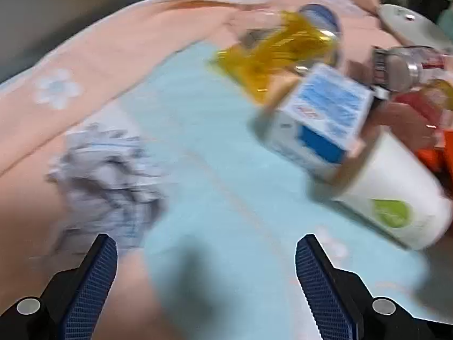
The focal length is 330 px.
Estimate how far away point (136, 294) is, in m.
0.179
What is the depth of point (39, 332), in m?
0.065
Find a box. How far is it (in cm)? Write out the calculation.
Pixel: (315, 127)
Edges: (286, 97), (354, 140)
Apparent span = sqrt((354 - 286)^2 + (140 - 97)^2) = 80 px
Actual span: about 6.4 cm
Distance from the camera = focal length * actual span / apparent span = 330 * 6.4 / 80 = 26.4 cm
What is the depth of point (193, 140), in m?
0.269
